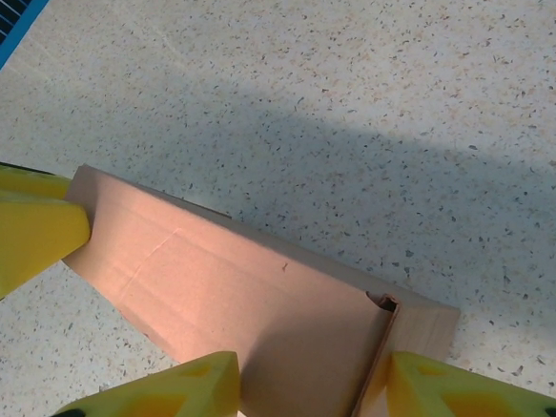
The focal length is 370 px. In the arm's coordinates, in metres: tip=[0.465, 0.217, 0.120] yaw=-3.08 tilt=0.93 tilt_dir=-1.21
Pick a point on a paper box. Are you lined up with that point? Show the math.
Paper box: at (206, 284)
Where the gripper would land if it went straight down: (310, 370)
Error right in the image ≈ -0.031 m
Error up in the image ≈ 0.024 m
Image right, in the arm's axes = (cos(yaw), sin(yaw)) = (cos(-3.08), sin(-3.08)) = (-0.998, -0.062)
Image up, in the arm's axes = (-sin(yaw), cos(yaw)) = (0.062, -0.998)
Move = error right × image right + error up × image up = -0.031 × (-0.998, -0.062) + 0.024 × (0.062, -0.998) = (0.032, -0.022) m
Target = tip + move = (0.465, 0.217) + (0.032, -0.022) = (0.497, 0.195) m
Distance to move = √(0.032² + (-0.022)²) = 0.039 m
Lined up (within 0.02 m)? 0.039 ≥ 0.02, so no
